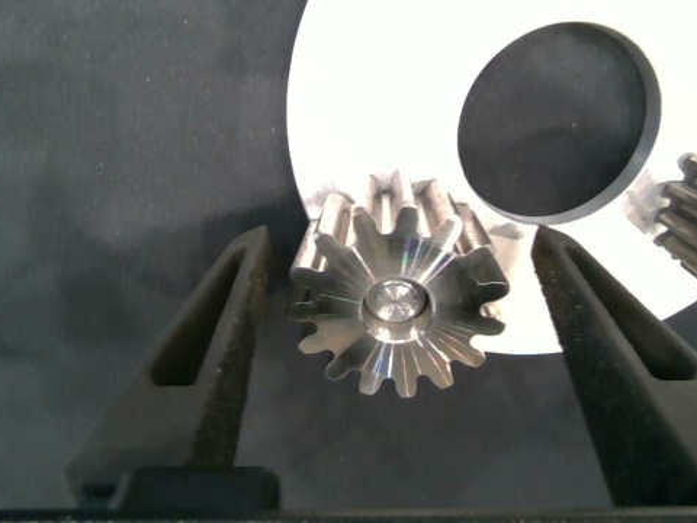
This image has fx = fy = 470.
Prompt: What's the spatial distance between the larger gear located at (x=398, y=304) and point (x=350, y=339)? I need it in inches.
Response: 0.6 in

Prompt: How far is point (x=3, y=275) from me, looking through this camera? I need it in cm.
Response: 15.2 cm

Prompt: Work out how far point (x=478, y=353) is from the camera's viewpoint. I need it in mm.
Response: 112 mm

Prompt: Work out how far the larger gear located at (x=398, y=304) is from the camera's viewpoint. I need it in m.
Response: 0.109 m

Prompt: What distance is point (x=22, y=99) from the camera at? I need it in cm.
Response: 12.8 cm

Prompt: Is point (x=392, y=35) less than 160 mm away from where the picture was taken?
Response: Yes

